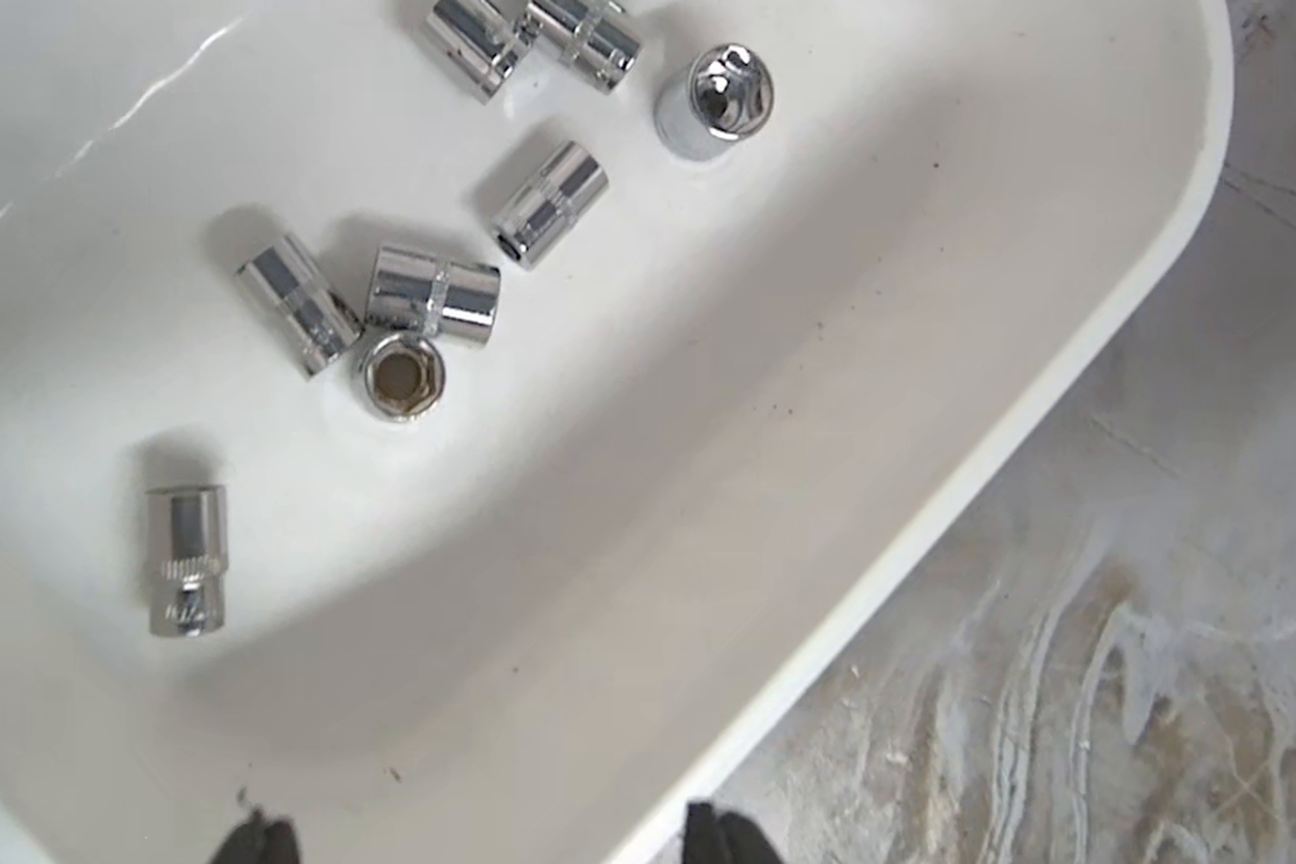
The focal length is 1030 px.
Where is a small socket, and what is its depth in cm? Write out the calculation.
Pixel: (562, 190)
Endpoints: (504, 251), (594, 157)
Apparent size = sqrt((594 - 504)^2 + (251 - 157)^2) = 130 px
Actual size ≈ 2.7 cm
Distance = focal length * actual size / apparent size = 1030 * 2.7 / 130 = 21.4 cm
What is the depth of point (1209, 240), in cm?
25.9
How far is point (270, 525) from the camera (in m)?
0.208
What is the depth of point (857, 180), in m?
0.238
